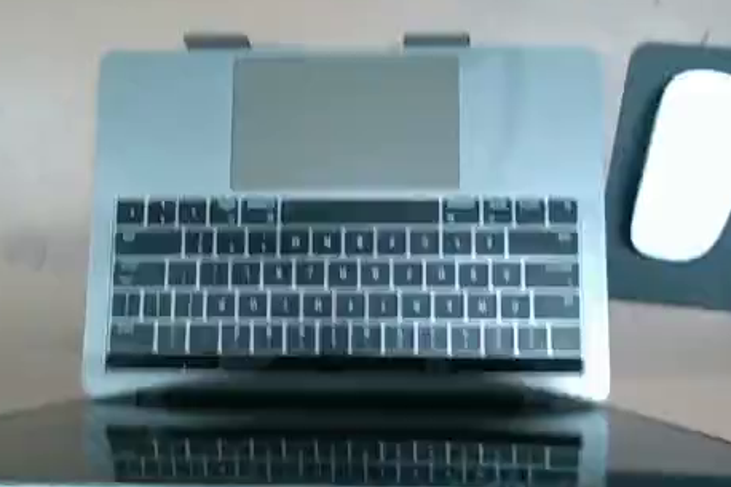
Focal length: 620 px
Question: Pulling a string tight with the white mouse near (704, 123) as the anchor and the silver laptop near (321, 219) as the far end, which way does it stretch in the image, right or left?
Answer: left

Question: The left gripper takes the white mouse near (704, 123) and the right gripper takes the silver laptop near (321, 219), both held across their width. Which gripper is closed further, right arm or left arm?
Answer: left arm

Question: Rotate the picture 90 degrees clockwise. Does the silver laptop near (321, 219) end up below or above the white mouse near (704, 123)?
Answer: above

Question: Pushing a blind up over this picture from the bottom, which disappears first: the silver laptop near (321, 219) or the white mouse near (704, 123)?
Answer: the silver laptop

